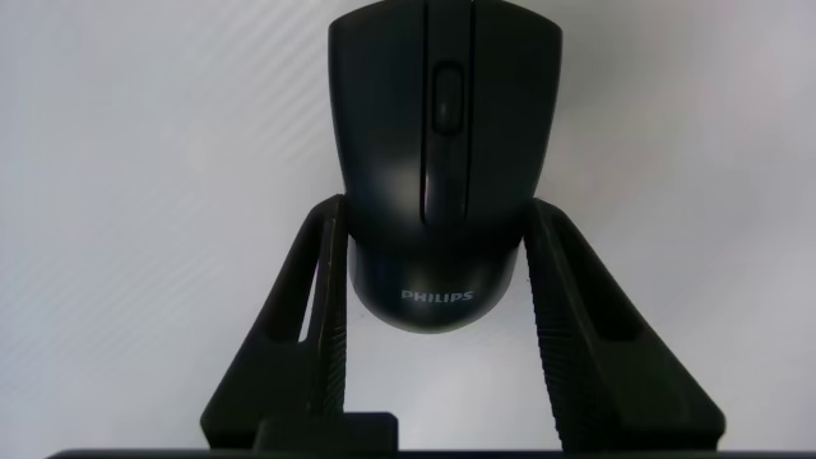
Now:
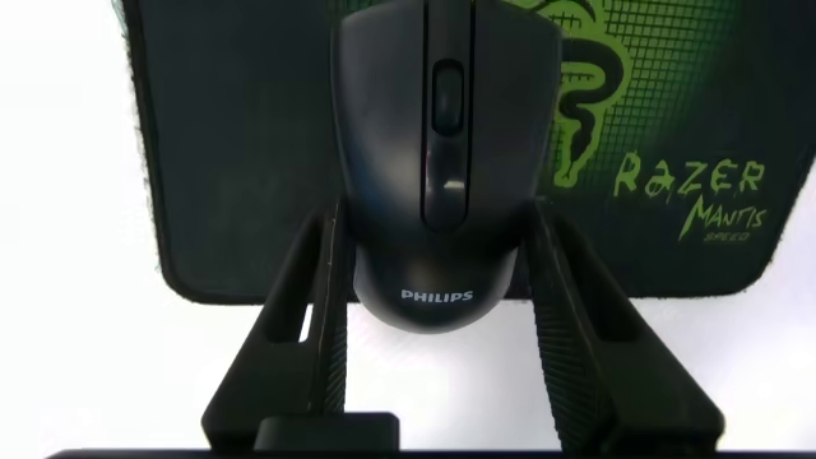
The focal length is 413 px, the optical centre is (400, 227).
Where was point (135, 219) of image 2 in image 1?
out of view
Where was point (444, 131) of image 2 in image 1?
moved
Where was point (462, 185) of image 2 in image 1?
moved
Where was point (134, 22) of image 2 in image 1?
out of view
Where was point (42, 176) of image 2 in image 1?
[801, 246]
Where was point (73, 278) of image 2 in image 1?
[755, 319]
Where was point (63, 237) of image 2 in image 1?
[775, 290]
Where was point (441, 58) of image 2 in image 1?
moved
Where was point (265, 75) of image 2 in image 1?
out of view
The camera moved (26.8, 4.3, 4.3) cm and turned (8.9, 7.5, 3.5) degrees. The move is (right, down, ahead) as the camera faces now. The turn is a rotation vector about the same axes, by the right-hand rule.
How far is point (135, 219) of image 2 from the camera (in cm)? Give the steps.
Same point in image 1: out of view, so can't triangulate
Depth by eye ≈ 15.2 cm
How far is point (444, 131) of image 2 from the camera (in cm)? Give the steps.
Same point in image 1: it moved, so can't triangulate
Depth by eye ≈ 9.8 cm
